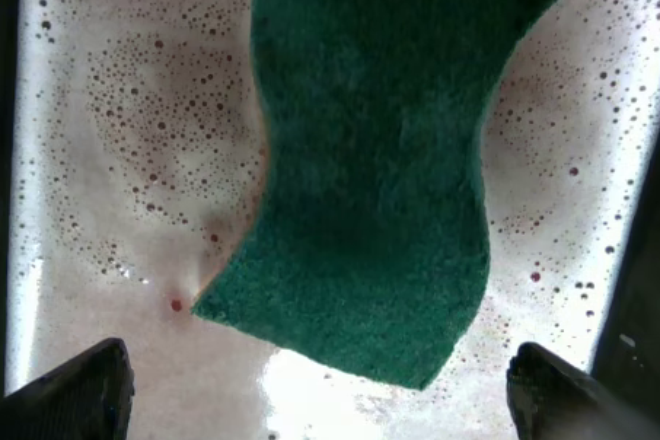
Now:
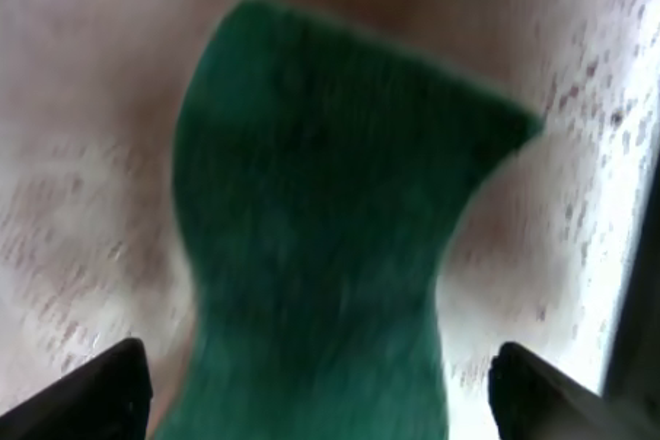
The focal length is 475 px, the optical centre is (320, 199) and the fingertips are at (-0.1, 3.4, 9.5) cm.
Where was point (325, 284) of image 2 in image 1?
[388, 111]
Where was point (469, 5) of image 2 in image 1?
out of view
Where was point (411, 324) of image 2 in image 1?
[461, 159]
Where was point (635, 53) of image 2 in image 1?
out of view
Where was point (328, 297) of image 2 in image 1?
[391, 125]
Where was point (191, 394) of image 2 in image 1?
[264, 222]
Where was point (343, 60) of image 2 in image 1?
out of view
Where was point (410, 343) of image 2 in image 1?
[459, 177]
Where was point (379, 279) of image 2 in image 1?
[435, 112]
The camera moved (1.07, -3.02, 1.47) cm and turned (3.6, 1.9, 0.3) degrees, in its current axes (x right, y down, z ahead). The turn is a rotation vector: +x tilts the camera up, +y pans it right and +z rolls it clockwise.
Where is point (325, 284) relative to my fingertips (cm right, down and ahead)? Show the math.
Match in image 1: (388, 111)
Lens distortion: small
Without the rotation = (388, 111) rotated by (-3.6, -1.9, -0.3) degrees = (371, 142)
Disparity in y = 142 - 284 = -142 px
Pixels from centre = 142 - 199 = -57 px
Depth = (focal length · move down - pixels from centre · move ahead) / disparity = (475 · (-3.02) - (-57) · 1.47) / (-142) = (-1434.5 - (-83.79)) / (-142) = -1350.71 / (-142) = 9.5 cm
Right of the camera = (x - centre x) · depth / focal length = (325 - 320) · 9.5 / 475 = 0.1 cm
Down from the camera = (y - centre y) · depth / focal length = (284 - 199) · 9.5 / 475 = 1.7 cm
Offset = (right, down, depth) - fingertips = (0.1, 1.7, 9.5) - (-0.1, 3.4, 9.5) = (0.2, -1.7, 0.0) cm
Is that point where the fingertips would close? maybe
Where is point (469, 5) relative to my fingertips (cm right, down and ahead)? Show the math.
Match in image 1: out of view, so can't triangulate
Depth ≈ 11.4 cm
Right of the camera = (x - centre x) · depth / focal length = (469 - 320) · 11.4 / 475 = 3.6 cm
Down from the camera = (y - centre y) · depth / focal length = (5 - 199) · 11.4 / 475 = -4.7 cm
Offset = (right, down, depth) - fingertips = (3.6, -4.7, 11.4) - (-0.1, 3.4, 9.5) = (3.7, -8.1, 1.9) cm
Is that point where the fingertips would close? no
